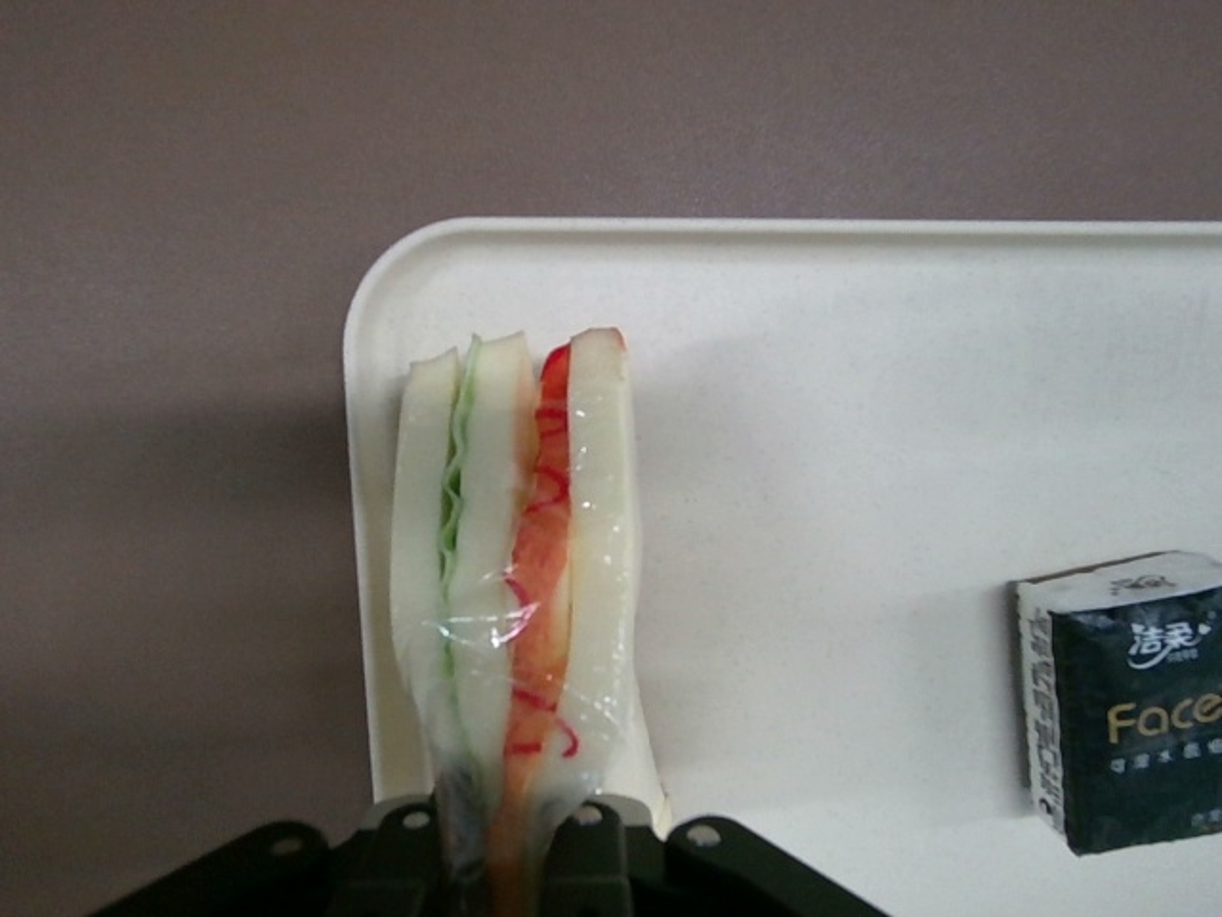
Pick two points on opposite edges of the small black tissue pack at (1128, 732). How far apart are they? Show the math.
True span ≈ 7.6 cm
Edges: (1116, 562), (1136, 844)
Apparent span = sqrt((1136 - 1116)^2 + (844 - 562)^2) = 283 px
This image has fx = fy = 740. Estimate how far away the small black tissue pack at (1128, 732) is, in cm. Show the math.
Distance = focal length * true span / apparent span = 740 * 7.6 / 283 = 19.9 cm
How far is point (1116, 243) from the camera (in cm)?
20.3
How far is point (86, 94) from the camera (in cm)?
18.8
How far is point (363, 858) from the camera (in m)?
0.10
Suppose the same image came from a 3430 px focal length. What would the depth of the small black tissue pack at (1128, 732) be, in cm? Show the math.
Distance = focal length * true span / apparent span = 3430 * 7.6 / 283 = 92.1 cm
